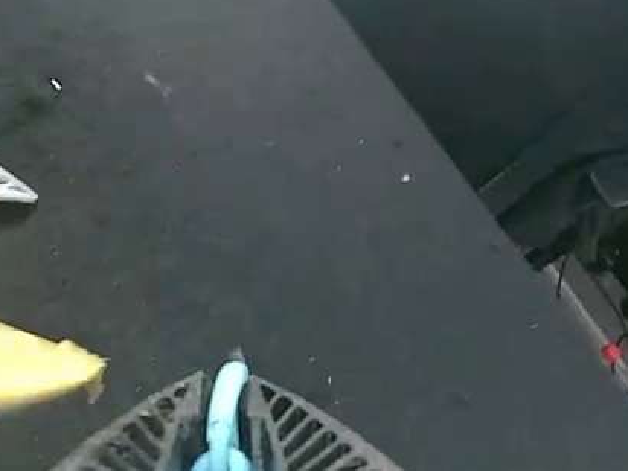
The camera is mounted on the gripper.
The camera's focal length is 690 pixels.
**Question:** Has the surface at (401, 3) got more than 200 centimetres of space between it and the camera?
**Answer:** No.

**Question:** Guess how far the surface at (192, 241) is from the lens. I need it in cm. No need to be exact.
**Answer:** 39 centimetres.

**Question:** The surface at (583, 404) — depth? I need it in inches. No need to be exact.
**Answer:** 18 inches.

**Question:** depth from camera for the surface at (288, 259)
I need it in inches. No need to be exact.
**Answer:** 16 inches.

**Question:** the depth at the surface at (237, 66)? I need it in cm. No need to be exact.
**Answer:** 48 centimetres.

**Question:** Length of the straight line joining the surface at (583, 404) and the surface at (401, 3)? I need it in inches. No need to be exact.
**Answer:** 18 inches.

